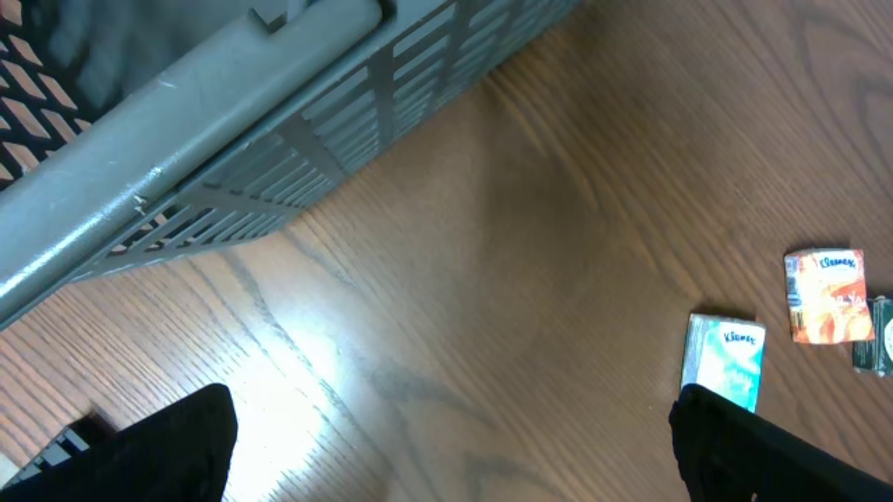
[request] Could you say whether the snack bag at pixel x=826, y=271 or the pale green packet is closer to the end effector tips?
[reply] the pale green packet
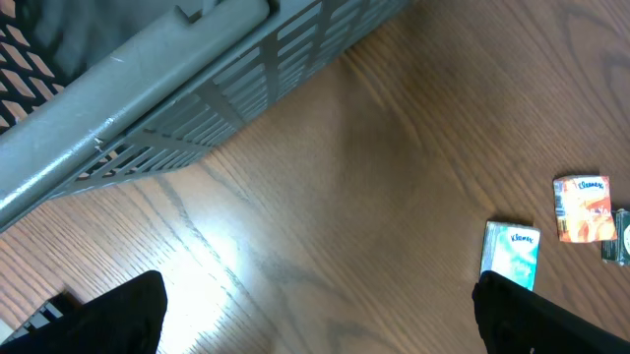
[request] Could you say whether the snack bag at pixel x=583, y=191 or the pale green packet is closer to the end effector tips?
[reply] the pale green packet
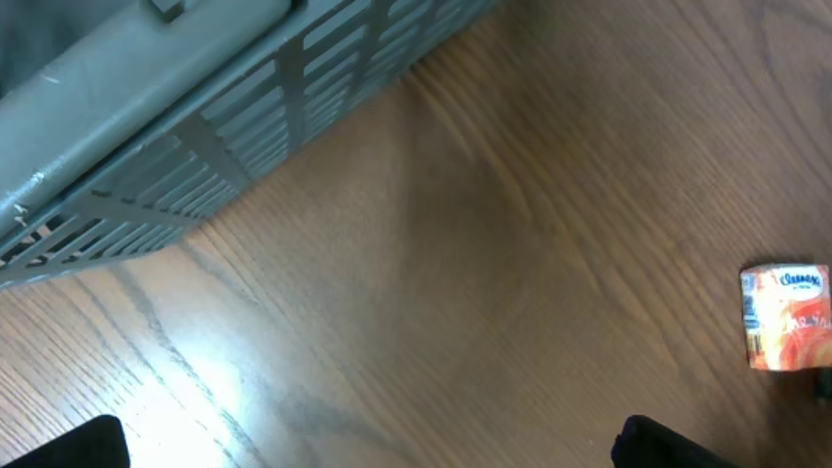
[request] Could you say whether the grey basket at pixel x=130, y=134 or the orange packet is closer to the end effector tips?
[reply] the grey basket
